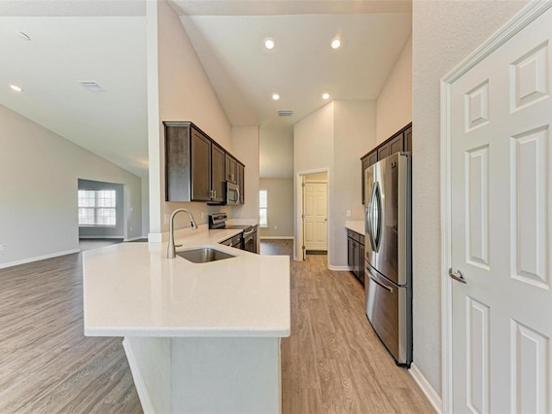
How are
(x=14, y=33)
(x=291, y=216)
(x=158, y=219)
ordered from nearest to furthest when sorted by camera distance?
(x=158, y=219) < (x=14, y=33) < (x=291, y=216)

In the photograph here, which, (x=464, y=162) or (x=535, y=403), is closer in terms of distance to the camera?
(x=535, y=403)

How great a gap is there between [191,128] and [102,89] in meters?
3.00

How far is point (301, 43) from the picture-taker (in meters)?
3.32

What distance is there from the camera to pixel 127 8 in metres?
2.72

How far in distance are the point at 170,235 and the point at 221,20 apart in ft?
9.48

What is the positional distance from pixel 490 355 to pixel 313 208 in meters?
6.49

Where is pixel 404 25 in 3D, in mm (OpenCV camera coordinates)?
(1679, -2353, 3025)

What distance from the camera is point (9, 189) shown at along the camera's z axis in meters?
5.05

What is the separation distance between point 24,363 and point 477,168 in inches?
140

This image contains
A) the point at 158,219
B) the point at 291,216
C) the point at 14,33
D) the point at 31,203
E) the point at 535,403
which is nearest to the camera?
the point at 535,403

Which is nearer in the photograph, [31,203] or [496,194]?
[496,194]

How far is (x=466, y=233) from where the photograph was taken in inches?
50.3

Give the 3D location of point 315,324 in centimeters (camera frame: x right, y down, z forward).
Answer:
(44, 129, 258)

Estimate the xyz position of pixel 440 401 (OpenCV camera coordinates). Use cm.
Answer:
(105, 124, 147)

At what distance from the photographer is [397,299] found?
193cm

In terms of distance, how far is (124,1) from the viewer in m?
2.61

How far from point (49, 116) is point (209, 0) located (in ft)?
16.1

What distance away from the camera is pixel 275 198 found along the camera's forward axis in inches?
387

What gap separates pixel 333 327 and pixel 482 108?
2269mm

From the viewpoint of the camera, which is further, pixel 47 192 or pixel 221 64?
pixel 47 192

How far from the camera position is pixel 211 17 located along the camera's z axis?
300 cm

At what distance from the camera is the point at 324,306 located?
119 inches
